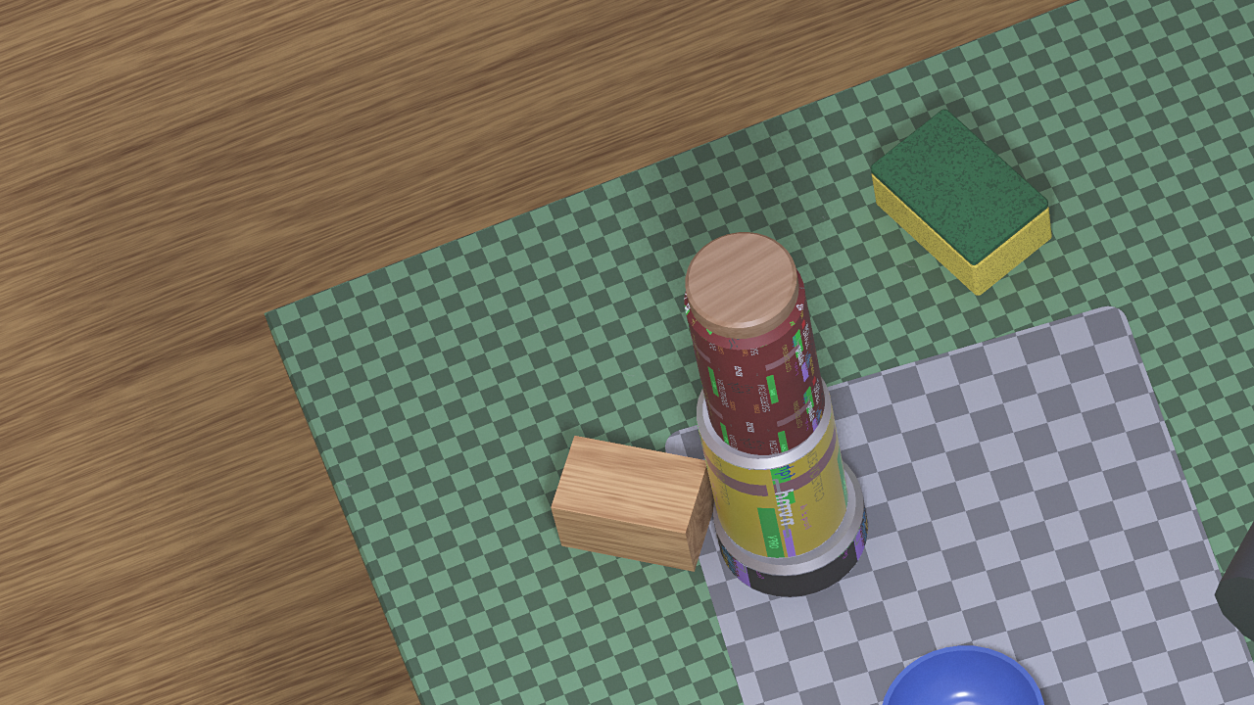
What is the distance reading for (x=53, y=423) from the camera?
3956 millimetres

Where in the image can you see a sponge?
(961,202)

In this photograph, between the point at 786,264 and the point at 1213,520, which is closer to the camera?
the point at 786,264

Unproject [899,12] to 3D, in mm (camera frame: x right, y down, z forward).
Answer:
(200, -250, 4046)

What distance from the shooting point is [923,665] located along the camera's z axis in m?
3.043

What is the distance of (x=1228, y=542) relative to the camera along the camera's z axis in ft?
10.135

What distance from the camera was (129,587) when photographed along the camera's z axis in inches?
152.72

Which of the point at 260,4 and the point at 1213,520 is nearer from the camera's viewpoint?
the point at 1213,520

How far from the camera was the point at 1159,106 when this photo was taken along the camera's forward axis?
3.242 metres

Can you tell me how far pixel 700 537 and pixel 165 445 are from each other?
896mm

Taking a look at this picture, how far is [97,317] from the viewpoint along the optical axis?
399.7cm

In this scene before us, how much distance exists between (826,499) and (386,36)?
1.133 metres

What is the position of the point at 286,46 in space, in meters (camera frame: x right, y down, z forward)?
(-0.253, -0.227, 4.098)

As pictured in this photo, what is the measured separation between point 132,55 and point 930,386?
1119mm

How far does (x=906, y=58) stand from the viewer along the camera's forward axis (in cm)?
402.5

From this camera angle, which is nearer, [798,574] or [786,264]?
[786,264]

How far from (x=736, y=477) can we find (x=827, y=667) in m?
0.142

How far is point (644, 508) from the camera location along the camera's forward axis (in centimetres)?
309.3
